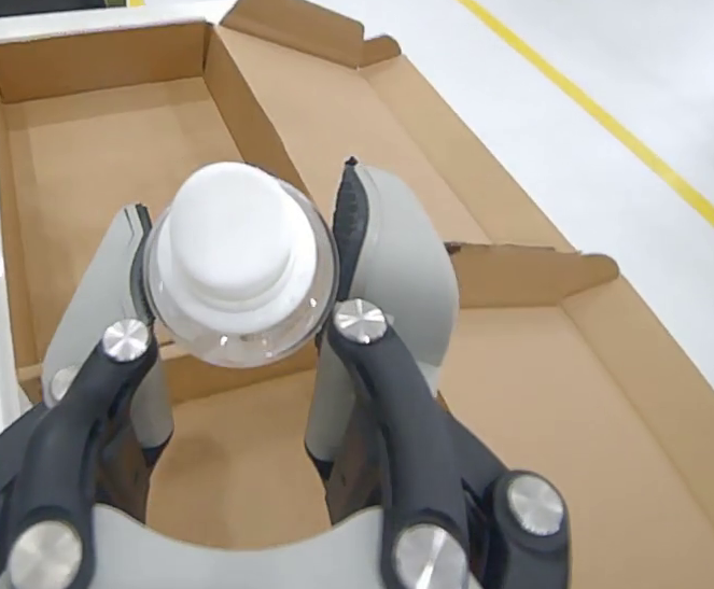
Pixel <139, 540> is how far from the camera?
It's 6.2 centimetres away.
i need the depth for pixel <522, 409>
About 35.9 centimetres from the camera.
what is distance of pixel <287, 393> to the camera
Roughly 36.5 centimetres.
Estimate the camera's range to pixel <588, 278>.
About 47.3 centimetres from the camera.
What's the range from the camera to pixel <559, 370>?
About 41.3 centimetres.
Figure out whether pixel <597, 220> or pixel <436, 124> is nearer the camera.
Pixel <436, 124>, I think.
